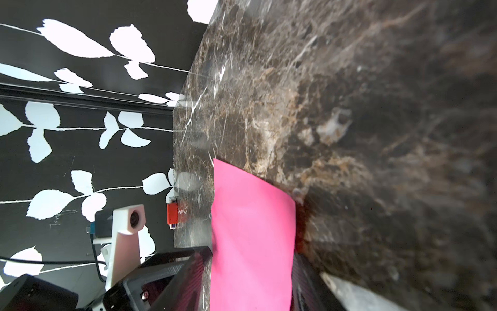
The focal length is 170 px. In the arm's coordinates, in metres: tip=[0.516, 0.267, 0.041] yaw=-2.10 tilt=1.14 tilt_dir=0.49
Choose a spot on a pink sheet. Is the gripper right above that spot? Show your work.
Pink sheet: at (254, 229)
Spot straight below the gripper: (283, 249)
Gap right in the picture ~ -0.033 m
Gap up in the picture ~ 0.001 m
Picture right, in the arm's axes = (cos(yaw), sin(yaw)) = (cos(-2.10), sin(-2.10)) = (-0.505, -0.863)
Picture up, in the arm's axes = (-sin(yaw), cos(yaw)) = (0.863, -0.505)
Move = gap right * picture right + gap up * picture up = -0.033 * (-0.505, -0.863) + 0.001 * (0.863, -0.505) = (0.018, 0.028) m
New position = tip + move = (0.516, 0.267) + (0.018, 0.028) = (0.534, 0.295) m
Distance to move = sqrt(0.018**2 + 0.028**2) = 0.033 m
Lined up (within 0.02 m)? 0.033 >= 0.02, so no
